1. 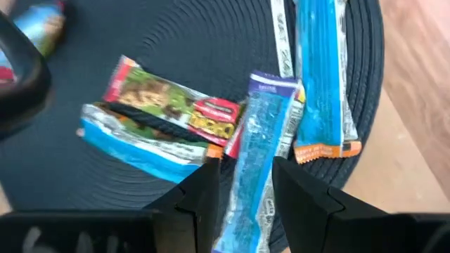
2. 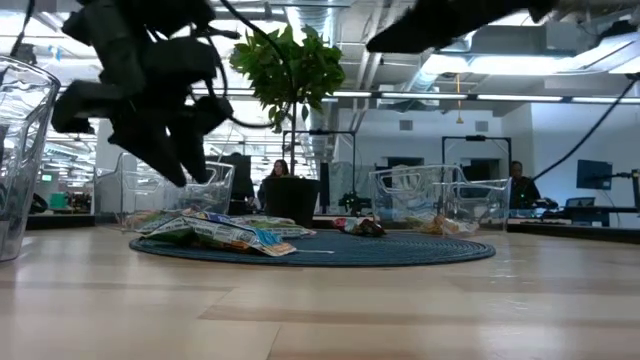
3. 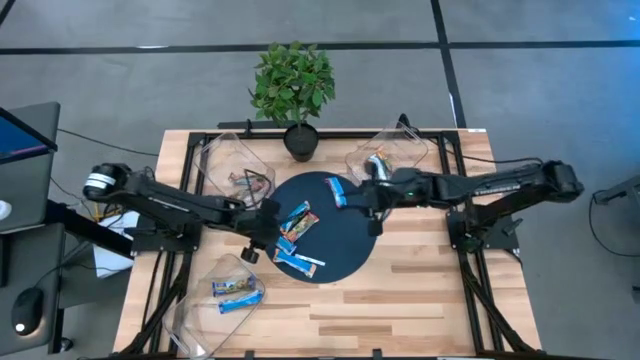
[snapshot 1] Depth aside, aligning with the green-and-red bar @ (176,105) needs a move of 4.8 cm to the left and 1.3 cm up.
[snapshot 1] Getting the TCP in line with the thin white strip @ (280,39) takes 3.2 cm to the right and 6.0 cm up.
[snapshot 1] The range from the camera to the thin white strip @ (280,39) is 17.6 cm.
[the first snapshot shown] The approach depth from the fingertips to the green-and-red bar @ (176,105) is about 7.0 cm.
